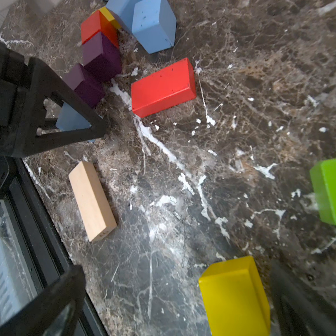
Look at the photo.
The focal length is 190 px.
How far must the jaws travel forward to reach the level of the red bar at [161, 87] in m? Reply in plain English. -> Only counting the approach direction, the red bar at [161, 87] is forward of the fingertip plane by 0.115 m.
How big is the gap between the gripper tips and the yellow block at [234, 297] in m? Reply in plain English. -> Distance from the fingertips to the yellow block at [234, 297]: 0.034 m.
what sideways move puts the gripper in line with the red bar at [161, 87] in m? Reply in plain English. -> The TCP must translate sideways to align with the red bar at [161, 87], by 0.014 m left.
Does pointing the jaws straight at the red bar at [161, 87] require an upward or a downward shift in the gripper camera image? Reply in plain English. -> In the wrist camera frame, the gripper points at the red bar at [161, 87] by going up.
